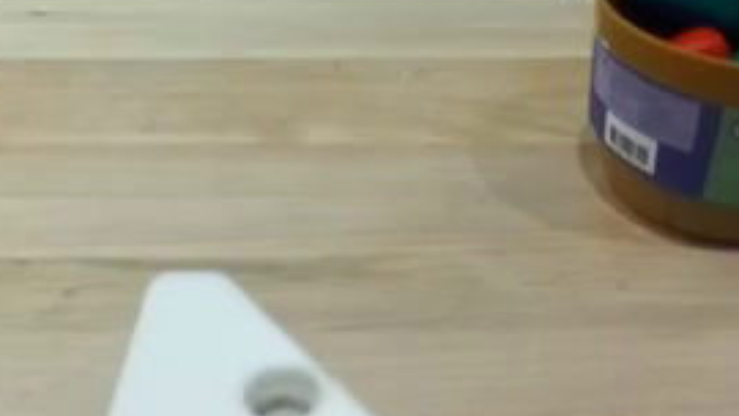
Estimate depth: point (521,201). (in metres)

The depth is 0.480 m.

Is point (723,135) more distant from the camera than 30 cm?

Yes

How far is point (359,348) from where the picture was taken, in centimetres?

Its depth is about 40.6 cm.

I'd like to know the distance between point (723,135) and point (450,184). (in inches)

They're about 5.4 in apart.

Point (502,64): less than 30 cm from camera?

No

